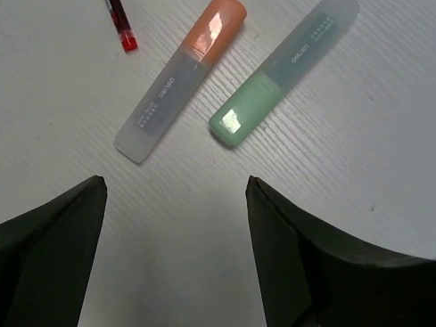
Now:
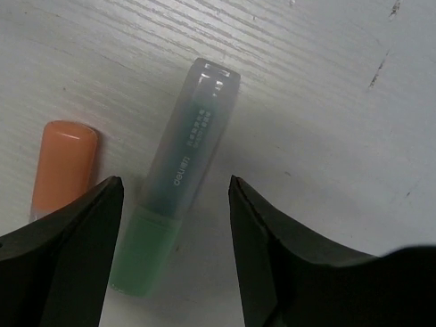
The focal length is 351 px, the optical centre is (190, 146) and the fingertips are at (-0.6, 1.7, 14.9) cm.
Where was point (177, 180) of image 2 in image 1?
[295, 59]
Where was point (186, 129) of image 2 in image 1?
[313, 27]
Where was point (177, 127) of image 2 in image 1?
[307, 24]
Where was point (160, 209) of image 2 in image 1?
[274, 76]
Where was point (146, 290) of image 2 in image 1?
[239, 142]
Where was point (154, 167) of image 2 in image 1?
[281, 47]
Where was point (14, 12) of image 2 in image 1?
out of view
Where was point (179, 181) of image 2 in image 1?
[296, 60]
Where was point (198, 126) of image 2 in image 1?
[322, 27]
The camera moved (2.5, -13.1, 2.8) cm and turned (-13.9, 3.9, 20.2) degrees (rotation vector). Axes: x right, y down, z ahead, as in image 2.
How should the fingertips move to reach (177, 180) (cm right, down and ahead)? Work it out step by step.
Same point in image 1: (295, 59)
Lens distortion: small
With the camera's turn undone = (295, 59) rotated by (13.9, -3.9, -20.2) degrees = (224, -66)
Shift in y = -66 - 180 = -246 px
Pixels from centre = -66 - 146 = -212 px
Depth = (focal length * move down - pixels from centre * move ahead) / shift = (351 * (-13.1) - (-212) * 2.8) / (-246) = (-4598.1 - (-593.6)) / (-246) = -4004.5 / (-246) = 16.3 cm
Right of the camera = (x - centre x) * depth / focal length = (177 - 190) * 16.3 / 351 = -0.6 cm
Down from the camera = (y - centre y) * depth / focal length = (180 - 146) * 16.3 / 351 = 1.6 cm
Offset = (right, down, depth) - fingertips = (-0.6, 1.6, 16.3) - (-0.6, 1.7, 14.9) = (0.0, -0.1, 1.4) cm
Is that point where the fingertips would close? maybe
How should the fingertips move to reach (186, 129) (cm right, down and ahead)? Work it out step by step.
Same point in image 1: (313, 27)
Lens distortion: small
With the camera's turn undone = (313, 27) rotated by (13.9, -3.9, -20.2) degrees = (232, -111)
Shift in y = -111 - 129 = -240 px
Pixels from centre = -111 - 146 = -257 px
Depth = (focal length * move down - pixels from centre * move ahead) / shift = (351 * (-13.1) - (-257) * 2.8) / (-240) = (-4598.1 - (-719.6)) / (-240) = -3878.5 / (-240) = 16.2 cm
Right of the camera = (x - centre x) * depth / focal length = (186 - 190) * 16.2 / 351 = -0.2 cm
Down from the camera = (y - centre y) * depth / focal length = (129 - 146) * 16.2 / 351 = -0.8 cm
Offset = (right, down, depth) - fingertips = (-0.2, -0.8, 16.2) - (-0.6, 1.7, 14.9) = (0.4, -2.5, 1.3) cm
Is that point where the fingertips would close? no
